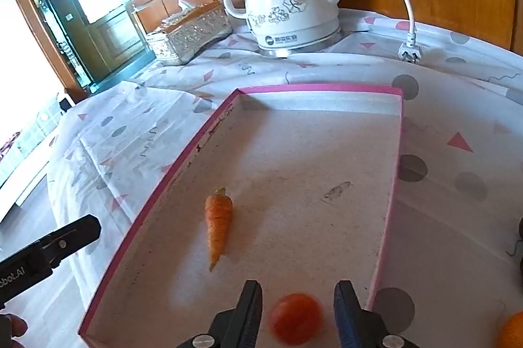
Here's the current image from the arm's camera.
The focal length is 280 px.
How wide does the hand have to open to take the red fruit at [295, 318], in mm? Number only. 29
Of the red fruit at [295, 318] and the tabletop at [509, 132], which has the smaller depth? red fruit
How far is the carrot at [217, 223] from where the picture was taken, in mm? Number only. 202
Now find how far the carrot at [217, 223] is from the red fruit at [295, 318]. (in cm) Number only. 9.6
